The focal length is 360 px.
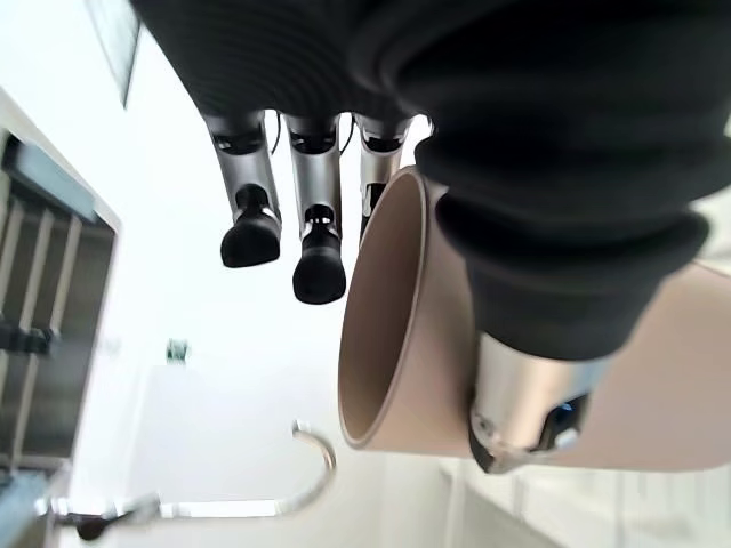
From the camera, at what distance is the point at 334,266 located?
132 millimetres

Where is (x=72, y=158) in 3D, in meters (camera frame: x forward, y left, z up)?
(0.418, 0.358, 0.160)

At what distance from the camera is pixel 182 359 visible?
3.328ft

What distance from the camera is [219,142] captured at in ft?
0.380

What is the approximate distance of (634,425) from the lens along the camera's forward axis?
0.360ft

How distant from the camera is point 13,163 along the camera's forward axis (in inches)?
12.12

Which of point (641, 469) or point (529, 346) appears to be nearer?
point (529, 346)

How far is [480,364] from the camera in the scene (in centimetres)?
8.3

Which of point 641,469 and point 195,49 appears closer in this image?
point 195,49

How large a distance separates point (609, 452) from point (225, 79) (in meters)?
0.149

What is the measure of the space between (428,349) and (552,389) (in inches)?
1.09

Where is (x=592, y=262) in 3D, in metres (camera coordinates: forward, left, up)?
(0.053, -0.033, 0.005)

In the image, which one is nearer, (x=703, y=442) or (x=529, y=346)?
(x=529, y=346)

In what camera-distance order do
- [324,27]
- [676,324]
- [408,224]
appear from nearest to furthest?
[324,27]
[676,324]
[408,224]

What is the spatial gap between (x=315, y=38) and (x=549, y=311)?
0.211 feet

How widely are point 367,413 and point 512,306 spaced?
8.5 centimetres

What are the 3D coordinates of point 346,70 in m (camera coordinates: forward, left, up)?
(0.071, 0.005, 0.045)

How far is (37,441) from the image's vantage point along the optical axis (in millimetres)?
501

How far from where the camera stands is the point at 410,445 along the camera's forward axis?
0.331 feet

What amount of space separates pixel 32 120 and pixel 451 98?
44.4 cm

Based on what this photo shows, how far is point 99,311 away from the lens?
557 mm

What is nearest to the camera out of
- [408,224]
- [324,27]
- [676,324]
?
[324,27]

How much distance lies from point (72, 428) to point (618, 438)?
691 millimetres
